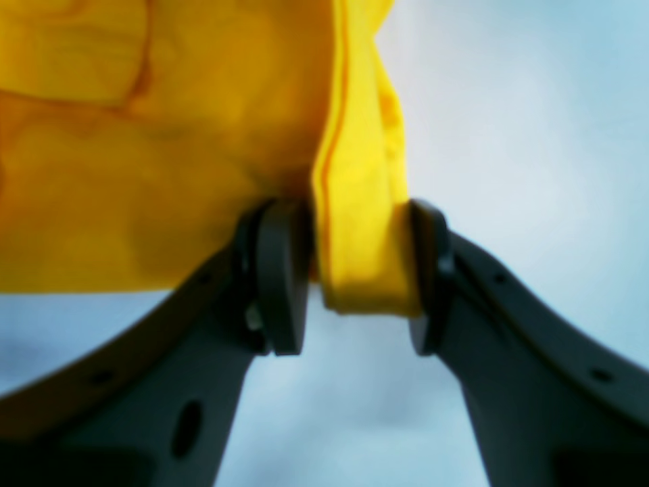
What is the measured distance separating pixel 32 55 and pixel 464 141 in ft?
0.438

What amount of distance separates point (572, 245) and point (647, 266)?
0.088ft

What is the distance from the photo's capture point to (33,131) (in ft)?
0.392

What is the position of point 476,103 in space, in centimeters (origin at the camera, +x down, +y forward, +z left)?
(-4.7, 11.9, -5.1)

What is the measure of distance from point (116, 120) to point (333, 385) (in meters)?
0.115

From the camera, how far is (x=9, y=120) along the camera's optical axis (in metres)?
0.119

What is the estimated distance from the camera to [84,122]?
118 millimetres

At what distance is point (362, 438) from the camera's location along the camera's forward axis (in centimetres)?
14.1

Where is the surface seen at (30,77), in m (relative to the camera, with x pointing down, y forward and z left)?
(-0.048, 0.114, 0.085)

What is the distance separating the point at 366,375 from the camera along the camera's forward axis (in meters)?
0.137

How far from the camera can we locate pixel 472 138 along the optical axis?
122 mm

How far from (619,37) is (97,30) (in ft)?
0.521

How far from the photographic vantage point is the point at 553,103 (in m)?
0.116

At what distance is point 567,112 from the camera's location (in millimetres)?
116

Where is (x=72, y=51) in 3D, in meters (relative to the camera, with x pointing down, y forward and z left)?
(-0.056, 0.112, 0.072)

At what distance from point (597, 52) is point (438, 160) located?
0.060 meters

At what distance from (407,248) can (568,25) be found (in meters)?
0.092

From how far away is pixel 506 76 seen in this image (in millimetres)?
116
